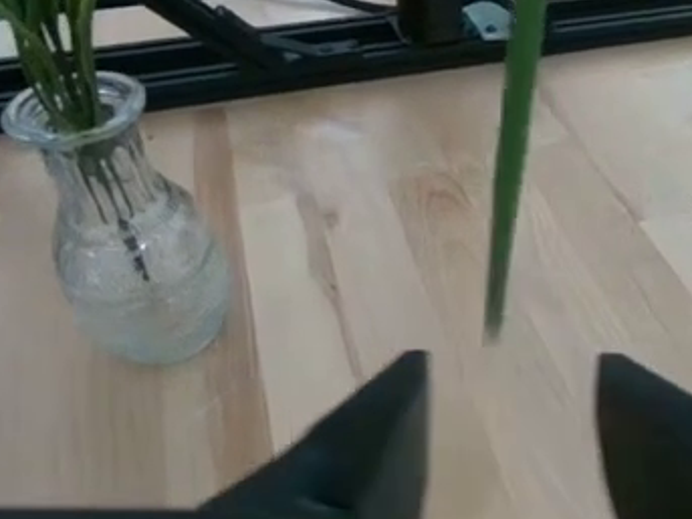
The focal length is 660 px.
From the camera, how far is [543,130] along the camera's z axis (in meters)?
0.46

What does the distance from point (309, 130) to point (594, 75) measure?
0.23m

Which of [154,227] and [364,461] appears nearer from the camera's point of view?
[364,461]

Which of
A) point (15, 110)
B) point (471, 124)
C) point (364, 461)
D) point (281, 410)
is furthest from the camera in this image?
point (471, 124)

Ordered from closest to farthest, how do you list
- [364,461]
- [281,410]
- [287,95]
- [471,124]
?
[364,461]
[281,410]
[471,124]
[287,95]

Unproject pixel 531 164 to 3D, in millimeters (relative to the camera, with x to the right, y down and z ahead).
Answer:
(126, -64, 428)

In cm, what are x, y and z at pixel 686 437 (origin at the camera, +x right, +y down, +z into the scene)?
(3.9, 2.0, 6.9)

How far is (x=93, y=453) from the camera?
0.31m

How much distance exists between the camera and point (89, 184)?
27.0 centimetres

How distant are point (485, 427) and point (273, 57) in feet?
1.07

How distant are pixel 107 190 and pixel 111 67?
0.29m

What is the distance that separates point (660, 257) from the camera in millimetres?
358

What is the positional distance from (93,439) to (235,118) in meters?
0.26

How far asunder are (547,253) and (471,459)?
0.14 metres

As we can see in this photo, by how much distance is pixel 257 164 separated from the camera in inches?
17.79

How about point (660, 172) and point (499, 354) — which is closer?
point (499, 354)

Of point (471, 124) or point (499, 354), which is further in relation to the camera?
point (471, 124)

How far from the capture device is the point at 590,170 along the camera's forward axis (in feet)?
1.38

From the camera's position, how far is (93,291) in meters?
0.30

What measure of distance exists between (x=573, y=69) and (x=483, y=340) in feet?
0.96

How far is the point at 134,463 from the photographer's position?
0.999ft

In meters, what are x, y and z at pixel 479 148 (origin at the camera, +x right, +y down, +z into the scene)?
(0.093, -0.077, 0.446)

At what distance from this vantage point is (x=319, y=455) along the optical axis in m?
0.07
